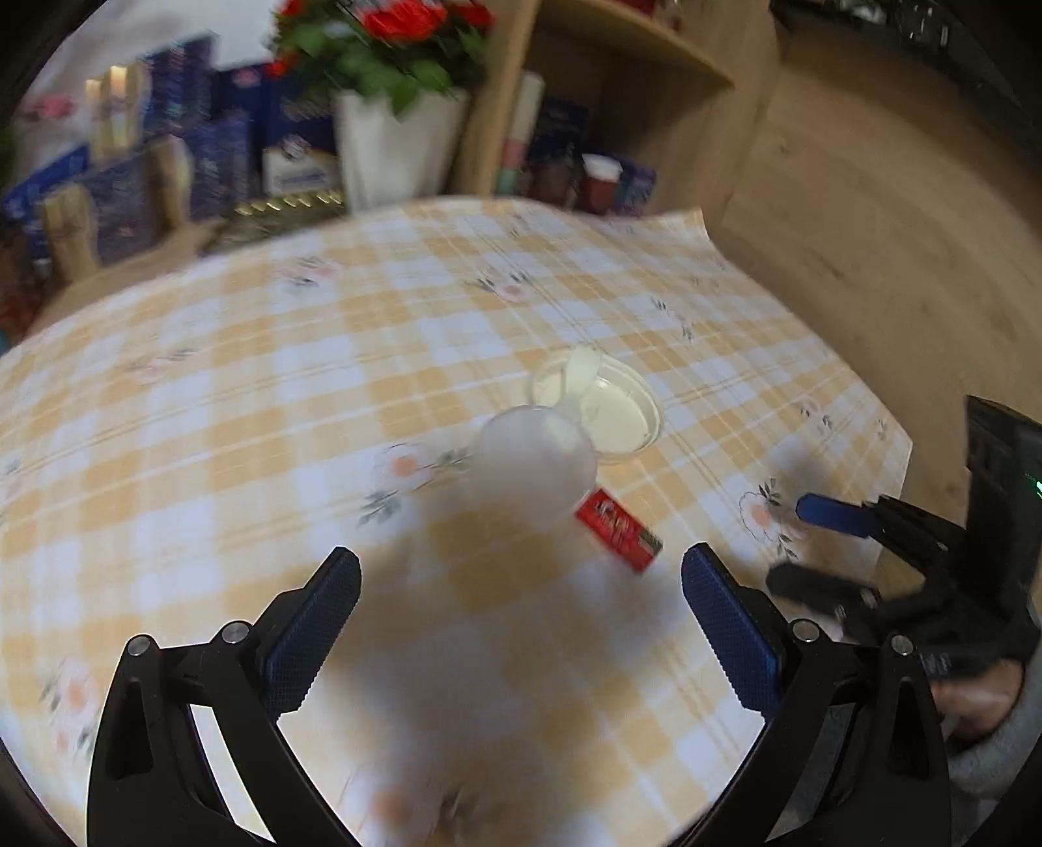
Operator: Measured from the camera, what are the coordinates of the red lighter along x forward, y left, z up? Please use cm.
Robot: (19.5, -5.1, -4.9)
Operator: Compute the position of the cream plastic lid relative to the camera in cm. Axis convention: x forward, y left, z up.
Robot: (26.9, -7.0, 1.5)
